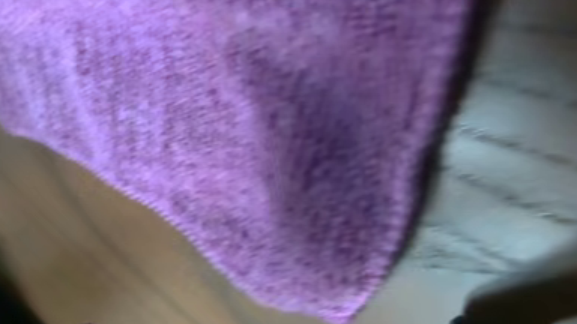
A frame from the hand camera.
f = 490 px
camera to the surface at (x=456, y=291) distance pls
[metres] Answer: 0.096 metres, roughly.
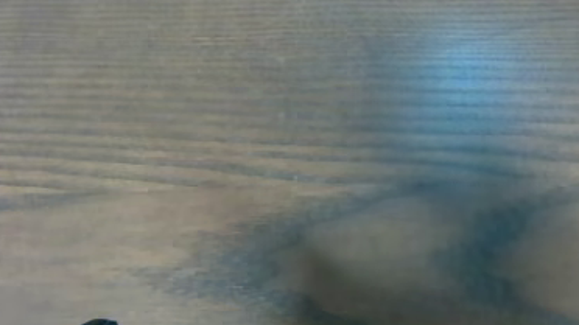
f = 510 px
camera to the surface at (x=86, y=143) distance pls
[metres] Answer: 0.249 metres, roughly.
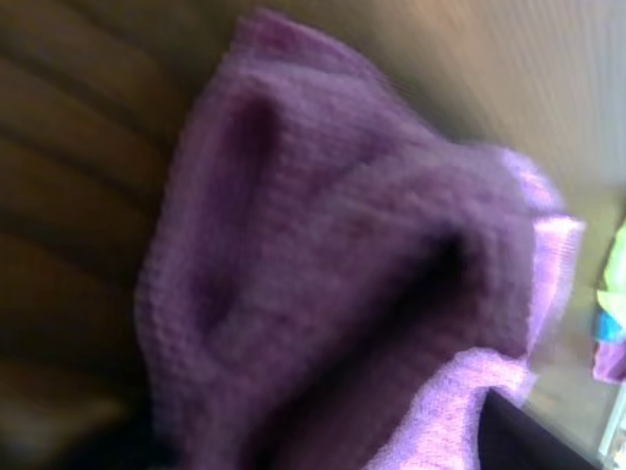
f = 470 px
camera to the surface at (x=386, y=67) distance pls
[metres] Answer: 0.122 metres, roughly.
